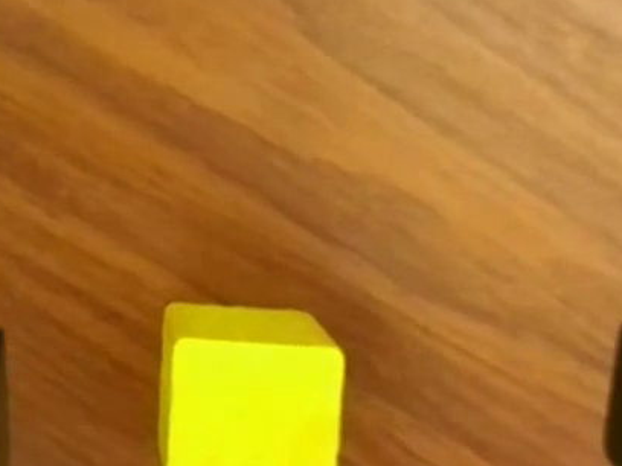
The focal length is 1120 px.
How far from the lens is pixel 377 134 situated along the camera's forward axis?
0.717 ft

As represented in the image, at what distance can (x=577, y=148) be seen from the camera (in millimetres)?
225

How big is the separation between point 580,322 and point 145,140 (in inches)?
3.62

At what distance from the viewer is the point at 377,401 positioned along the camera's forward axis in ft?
0.742

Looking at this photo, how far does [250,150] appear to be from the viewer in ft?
0.707

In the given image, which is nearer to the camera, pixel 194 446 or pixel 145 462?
pixel 194 446

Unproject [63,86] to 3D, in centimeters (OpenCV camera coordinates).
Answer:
(-4.7, -2.8, 20.9)

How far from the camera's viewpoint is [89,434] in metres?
0.218

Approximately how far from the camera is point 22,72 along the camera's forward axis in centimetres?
20.7

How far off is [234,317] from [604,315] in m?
0.074

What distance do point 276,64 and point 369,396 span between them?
0.223ft

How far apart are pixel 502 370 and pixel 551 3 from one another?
0.233 ft

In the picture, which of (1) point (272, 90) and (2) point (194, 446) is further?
(1) point (272, 90)

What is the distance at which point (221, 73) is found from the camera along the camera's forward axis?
8.38 inches

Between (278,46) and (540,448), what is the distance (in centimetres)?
9.5

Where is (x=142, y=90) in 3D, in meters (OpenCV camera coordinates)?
(-0.032, -0.027, 0.211)

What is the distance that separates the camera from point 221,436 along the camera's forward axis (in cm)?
19.3

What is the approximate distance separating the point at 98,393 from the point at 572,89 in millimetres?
108

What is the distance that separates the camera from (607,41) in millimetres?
223

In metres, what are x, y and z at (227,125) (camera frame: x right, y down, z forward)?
(-0.016, -0.021, 0.214)
